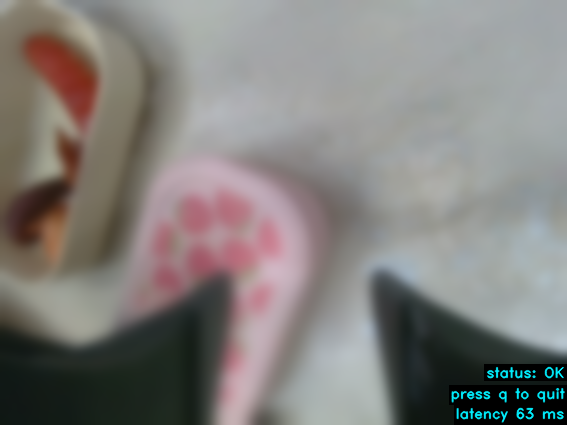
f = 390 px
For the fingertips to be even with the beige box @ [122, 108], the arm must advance 14.0 centimeters.
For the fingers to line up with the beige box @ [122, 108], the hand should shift 11.6 centimeters to the left.
